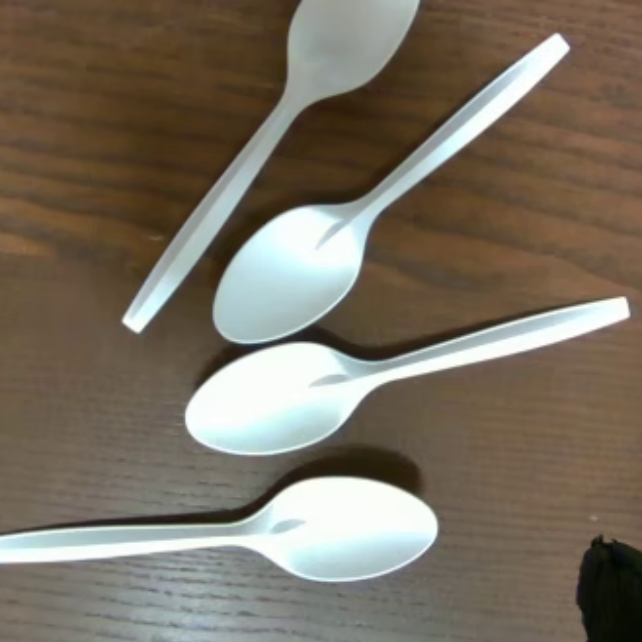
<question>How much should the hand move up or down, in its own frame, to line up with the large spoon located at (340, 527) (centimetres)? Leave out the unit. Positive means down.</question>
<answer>8.2</answer>
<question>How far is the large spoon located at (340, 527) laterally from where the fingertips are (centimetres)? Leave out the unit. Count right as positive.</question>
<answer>2.2</answer>
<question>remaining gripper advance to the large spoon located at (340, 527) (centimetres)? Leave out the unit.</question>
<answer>10.3</answer>
